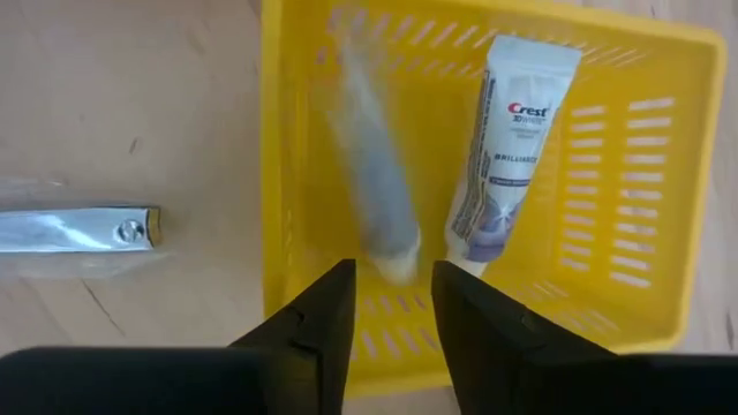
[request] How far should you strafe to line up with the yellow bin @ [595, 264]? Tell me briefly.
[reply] Roughly 9.0 centimeters to the right.
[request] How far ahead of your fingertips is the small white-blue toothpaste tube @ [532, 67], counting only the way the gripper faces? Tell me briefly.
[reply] Something like 3.2 centimeters.
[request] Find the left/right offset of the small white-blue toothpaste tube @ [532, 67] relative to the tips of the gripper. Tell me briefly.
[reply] Just about 4.3 centimeters to the right.
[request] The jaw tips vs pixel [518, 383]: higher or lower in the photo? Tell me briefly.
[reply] The jaw tips are higher in the photo.
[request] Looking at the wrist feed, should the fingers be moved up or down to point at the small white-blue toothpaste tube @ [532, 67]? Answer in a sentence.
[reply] Nudge it up.
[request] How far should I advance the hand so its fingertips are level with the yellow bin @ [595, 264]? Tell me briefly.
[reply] Roughly 4.8 centimeters.
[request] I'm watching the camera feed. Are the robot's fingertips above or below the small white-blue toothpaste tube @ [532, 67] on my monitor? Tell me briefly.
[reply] In the picture, the robot's fingertips are below the small white-blue toothpaste tube @ [532, 67].
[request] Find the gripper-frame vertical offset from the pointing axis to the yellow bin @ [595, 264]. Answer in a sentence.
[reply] You'd move 2.4 centimeters down.
